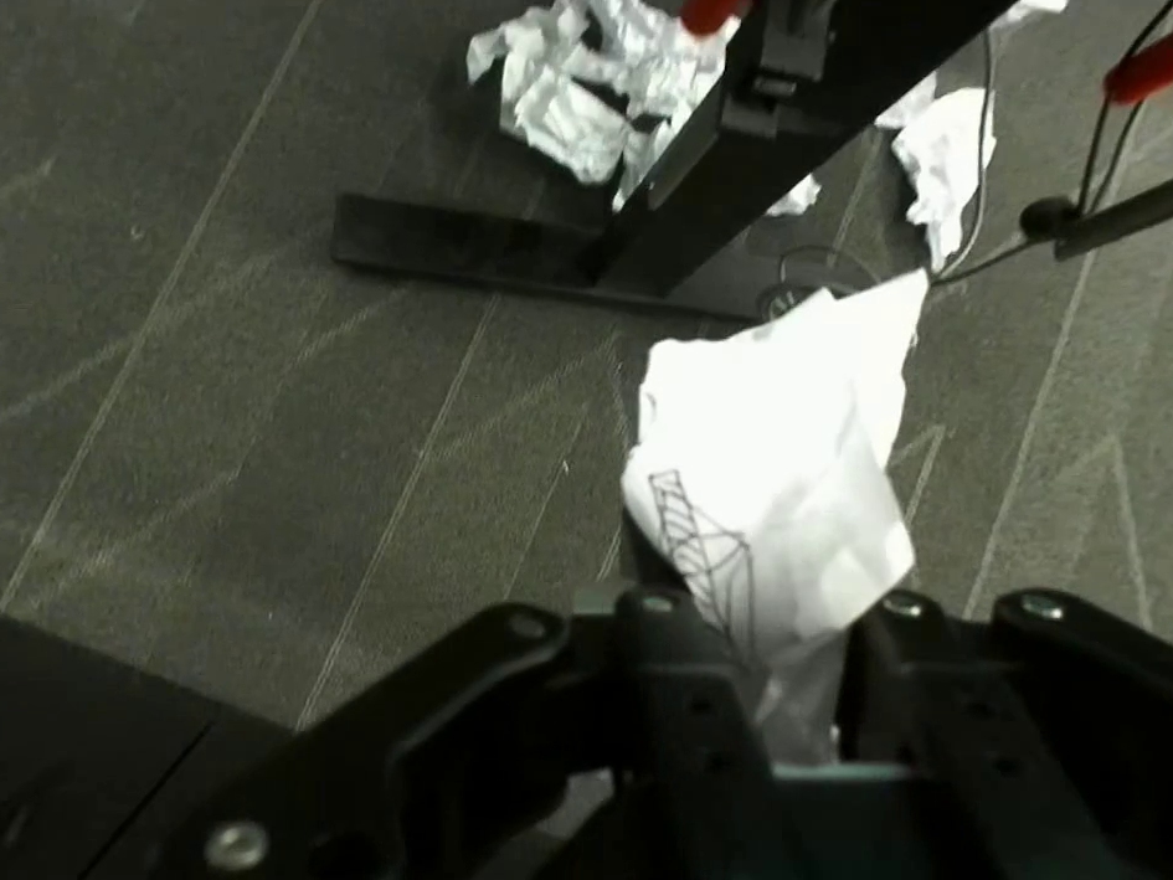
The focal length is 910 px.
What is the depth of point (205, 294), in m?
0.939
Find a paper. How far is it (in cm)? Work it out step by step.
Position in the image: (757, 493)
Endpoints: (760, 660), (777, 319)
Size in the image = √((777 − 760)² + (660 − 319)²) = 341 px
Actual size ≈ 5.7 cm
Depth = focal length × actual size / size in the image = 910 × 5.7 / 341 = 15.2 cm
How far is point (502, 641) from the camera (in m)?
0.116
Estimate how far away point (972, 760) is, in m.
0.088
